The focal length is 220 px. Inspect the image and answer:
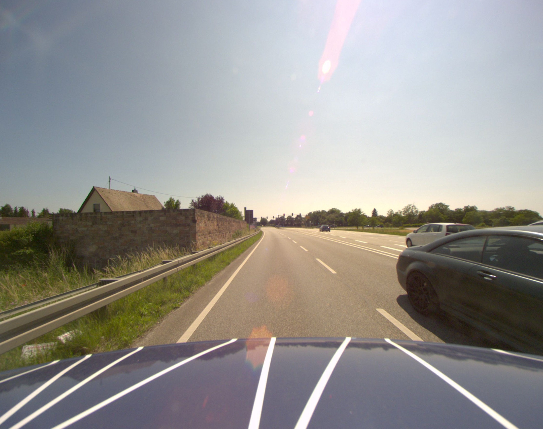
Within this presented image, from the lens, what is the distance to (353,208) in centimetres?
7529

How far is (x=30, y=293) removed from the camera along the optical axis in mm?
7613

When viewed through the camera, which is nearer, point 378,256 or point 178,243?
point 178,243

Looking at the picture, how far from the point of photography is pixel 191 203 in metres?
34.8

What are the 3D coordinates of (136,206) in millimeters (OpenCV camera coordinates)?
(-21110, -1152, 35011)

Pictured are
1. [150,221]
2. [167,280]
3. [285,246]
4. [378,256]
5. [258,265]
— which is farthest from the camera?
[285,246]

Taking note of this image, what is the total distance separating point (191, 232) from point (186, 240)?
0.43 metres

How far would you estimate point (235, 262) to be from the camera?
402 inches

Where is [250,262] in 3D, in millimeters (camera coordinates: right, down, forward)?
(-972, 2216, 9956)

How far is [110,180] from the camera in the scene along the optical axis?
112 feet

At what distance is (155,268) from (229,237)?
43.8 ft

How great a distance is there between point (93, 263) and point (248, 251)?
8.19 meters

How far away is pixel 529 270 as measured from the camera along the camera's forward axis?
116 inches

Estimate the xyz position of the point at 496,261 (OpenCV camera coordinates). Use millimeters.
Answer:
(3564, 742, 3423)

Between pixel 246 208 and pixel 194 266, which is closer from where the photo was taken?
pixel 194 266

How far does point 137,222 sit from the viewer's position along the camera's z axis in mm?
10503

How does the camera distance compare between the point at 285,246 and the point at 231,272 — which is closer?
the point at 231,272

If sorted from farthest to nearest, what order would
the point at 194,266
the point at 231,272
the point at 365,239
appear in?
the point at 365,239 > the point at 231,272 > the point at 194,266

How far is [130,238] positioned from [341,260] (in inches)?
393

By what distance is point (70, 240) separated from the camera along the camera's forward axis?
11.8 meters

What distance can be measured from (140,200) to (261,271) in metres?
36.2

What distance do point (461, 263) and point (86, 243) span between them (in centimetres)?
1489

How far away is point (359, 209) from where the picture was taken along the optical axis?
74.9m
